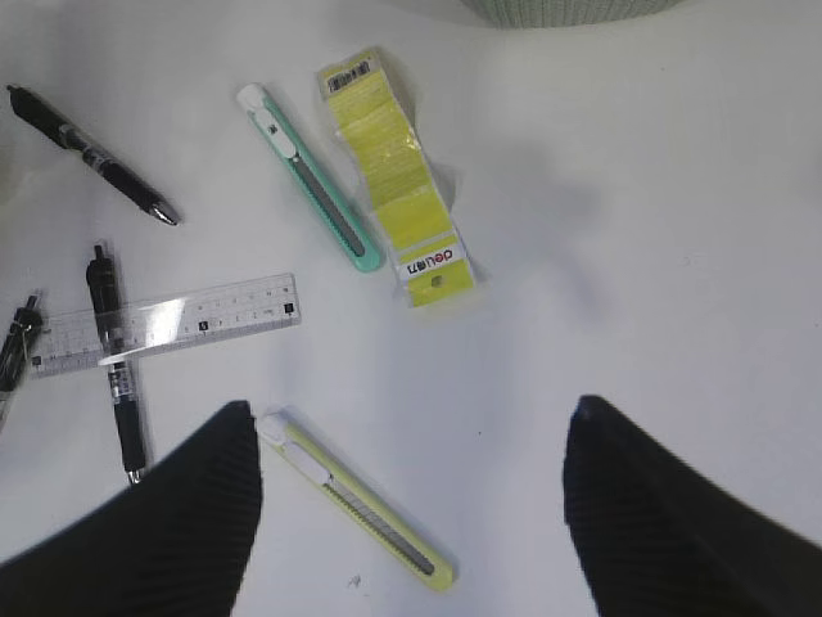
the black pen located at (27, 103) distance (gripper tips) (centimeters): 38.1
the ruler depth along approach from the gripper tips (centimeters): 22.4
the long yellow utility knife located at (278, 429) left or right of hand: left
fingertip plane to the long yellow utility knife (centimeters): 17.9
Up or down in image to aim the gripper at the long yellow utility knife: down
